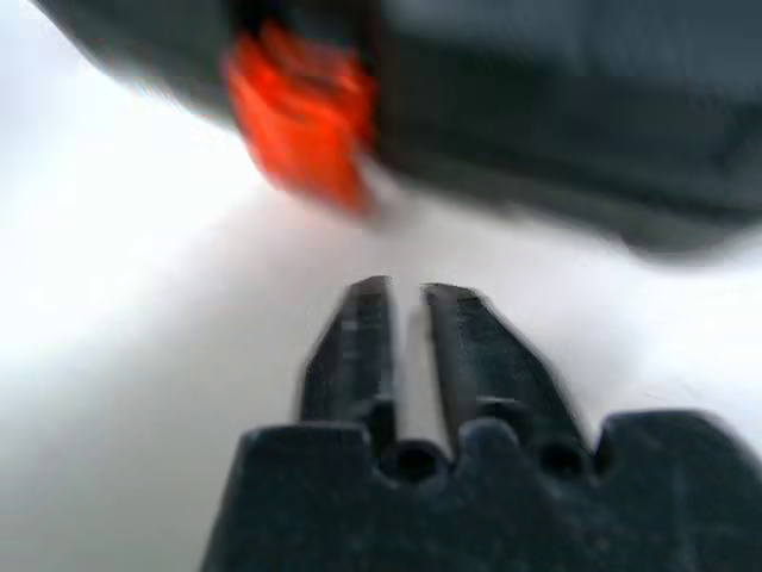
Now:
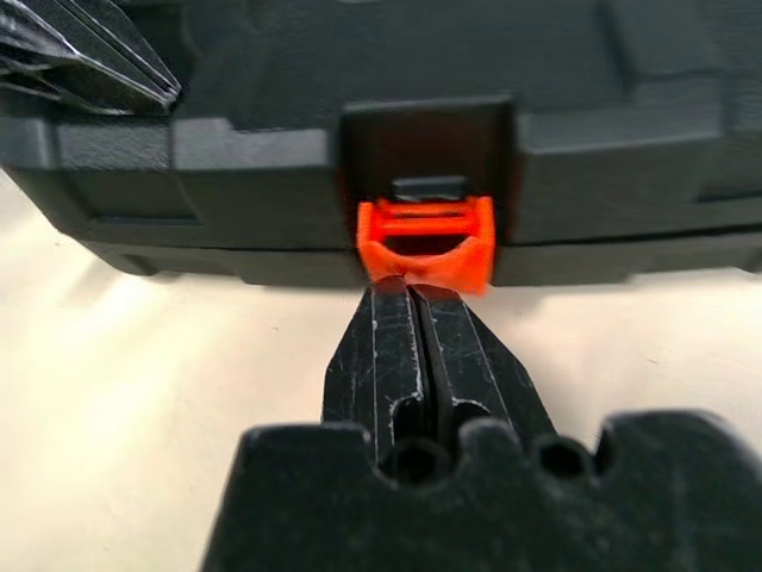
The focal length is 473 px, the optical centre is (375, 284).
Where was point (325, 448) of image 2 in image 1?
on the gripper
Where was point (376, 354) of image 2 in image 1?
on the gripper
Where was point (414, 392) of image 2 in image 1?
on the gripper
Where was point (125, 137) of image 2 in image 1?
out of view
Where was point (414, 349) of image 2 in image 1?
on the gripper
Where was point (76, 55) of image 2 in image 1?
out of view
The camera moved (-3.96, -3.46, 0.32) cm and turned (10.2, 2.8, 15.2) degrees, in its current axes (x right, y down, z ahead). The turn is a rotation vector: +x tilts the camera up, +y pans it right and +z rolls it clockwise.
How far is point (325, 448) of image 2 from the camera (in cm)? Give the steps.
Match in image 1: it moves with the camera, so can't triangulate
Depth by eye ≈ 5.6 cm
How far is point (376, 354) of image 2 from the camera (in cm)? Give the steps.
Match in image 1: it moves with the camera, so can't triangulate
Depth by eye ≈ 7.3 cm
